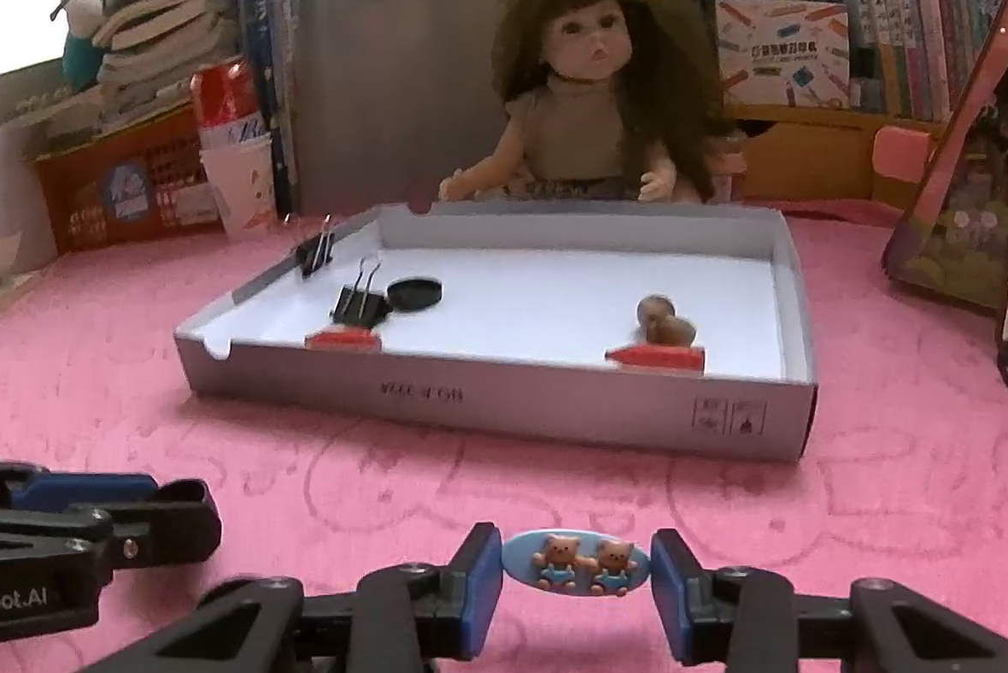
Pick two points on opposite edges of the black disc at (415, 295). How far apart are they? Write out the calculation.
True size: about 3.3 cm
Opposite edges: (386, 295), (442, 295)
Size in the image = 442 - 386 = 56 px
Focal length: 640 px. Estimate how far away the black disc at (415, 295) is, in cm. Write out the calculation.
Distance = focal length * true size / size in the image = 640 * 3.3 / 56 = 37.7 cm
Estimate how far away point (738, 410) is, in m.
0.222
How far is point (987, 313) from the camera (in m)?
0.335
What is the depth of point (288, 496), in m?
0.224
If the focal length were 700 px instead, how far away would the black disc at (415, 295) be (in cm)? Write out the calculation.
Distance = focal length * true size / size in the image = 700 * 3.3 / 56 = 41.2 cm
